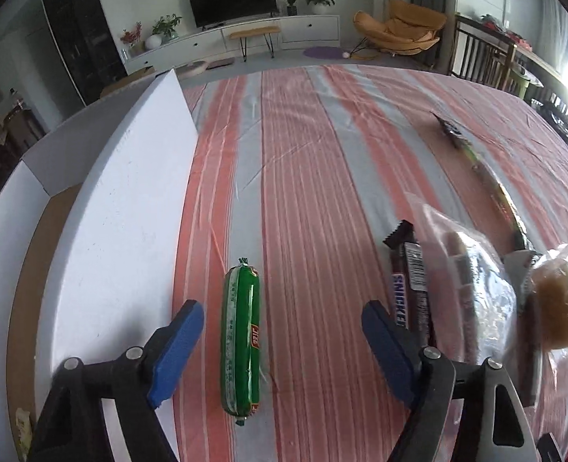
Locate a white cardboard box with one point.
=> 119,220
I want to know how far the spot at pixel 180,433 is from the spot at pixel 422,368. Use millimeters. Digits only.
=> 154
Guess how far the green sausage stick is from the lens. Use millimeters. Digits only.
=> 126
